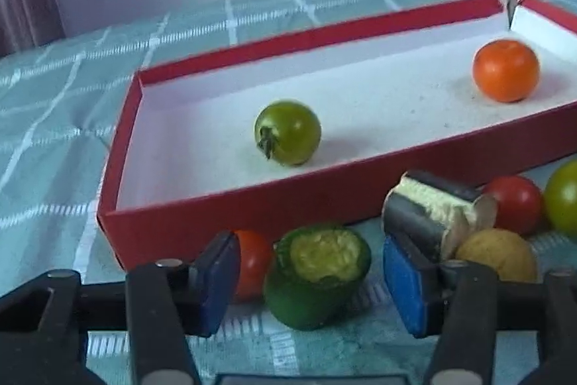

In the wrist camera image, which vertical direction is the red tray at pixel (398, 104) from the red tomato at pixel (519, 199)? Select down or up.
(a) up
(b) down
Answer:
a
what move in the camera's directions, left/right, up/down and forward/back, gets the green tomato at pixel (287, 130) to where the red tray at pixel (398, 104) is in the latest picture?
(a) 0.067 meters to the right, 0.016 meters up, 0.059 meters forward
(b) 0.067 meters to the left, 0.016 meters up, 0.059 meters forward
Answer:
a
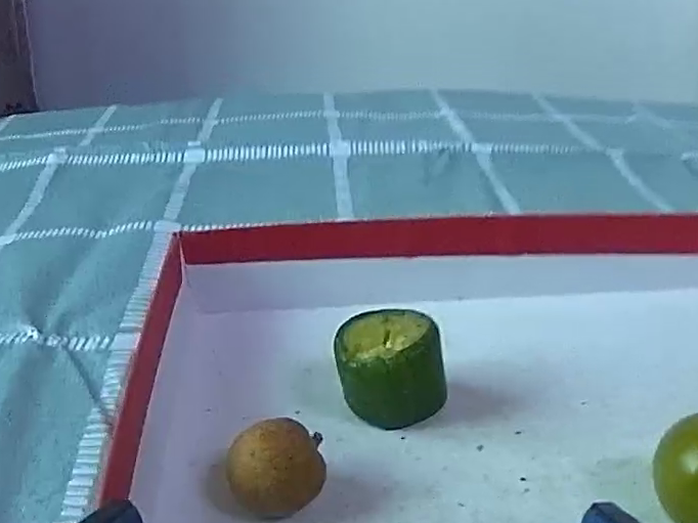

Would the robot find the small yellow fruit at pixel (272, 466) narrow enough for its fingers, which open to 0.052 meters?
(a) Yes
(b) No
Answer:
a
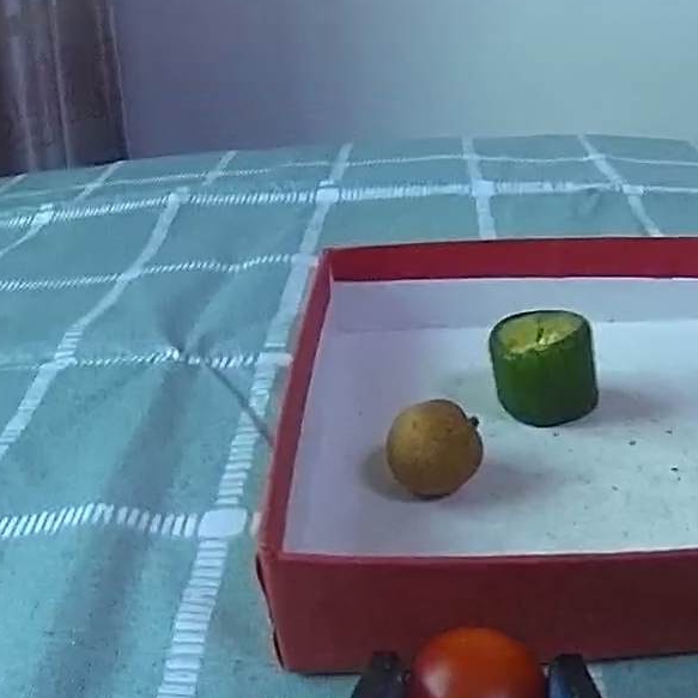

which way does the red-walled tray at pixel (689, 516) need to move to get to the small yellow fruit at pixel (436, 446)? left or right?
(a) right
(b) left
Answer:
b
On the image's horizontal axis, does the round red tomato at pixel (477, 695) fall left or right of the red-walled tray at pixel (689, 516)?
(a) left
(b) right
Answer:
a
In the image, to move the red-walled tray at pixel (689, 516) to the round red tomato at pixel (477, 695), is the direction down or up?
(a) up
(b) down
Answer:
b
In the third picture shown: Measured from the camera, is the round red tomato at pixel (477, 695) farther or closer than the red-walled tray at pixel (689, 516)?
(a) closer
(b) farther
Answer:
a
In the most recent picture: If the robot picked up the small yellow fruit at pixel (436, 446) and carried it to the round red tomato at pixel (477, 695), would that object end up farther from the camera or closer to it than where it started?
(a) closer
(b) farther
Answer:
a
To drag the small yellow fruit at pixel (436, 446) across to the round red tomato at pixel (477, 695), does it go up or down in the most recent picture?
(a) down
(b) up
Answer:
a
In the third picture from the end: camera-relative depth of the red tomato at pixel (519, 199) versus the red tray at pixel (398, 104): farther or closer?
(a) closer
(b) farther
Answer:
a
